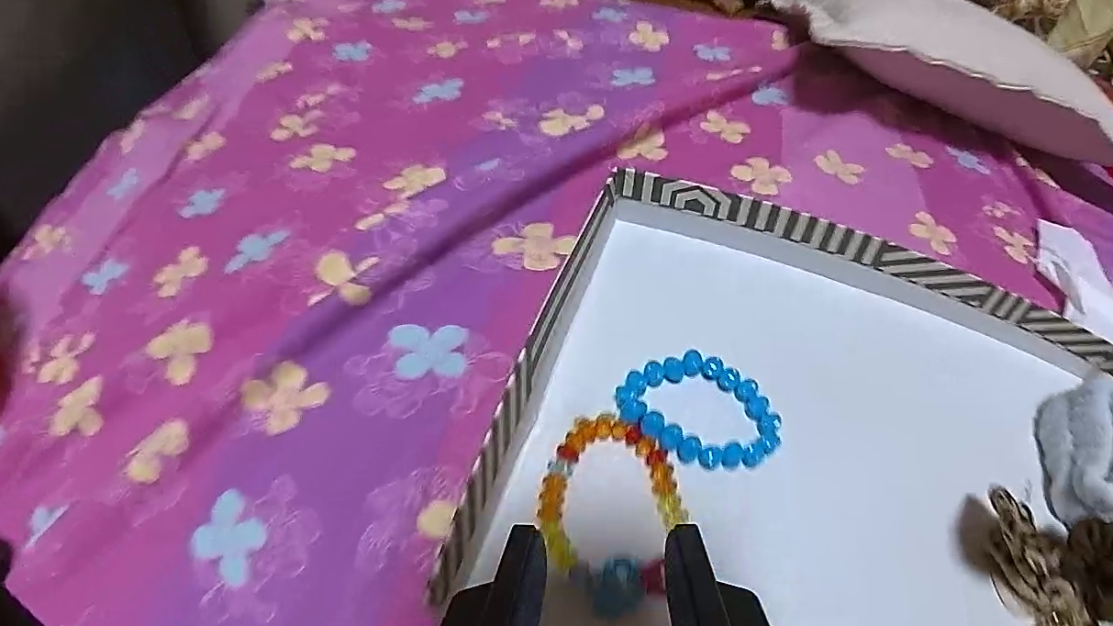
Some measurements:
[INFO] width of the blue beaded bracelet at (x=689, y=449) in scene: 66 millimeters.
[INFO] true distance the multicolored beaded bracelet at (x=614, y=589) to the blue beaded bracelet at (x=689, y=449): 64 millimeters.
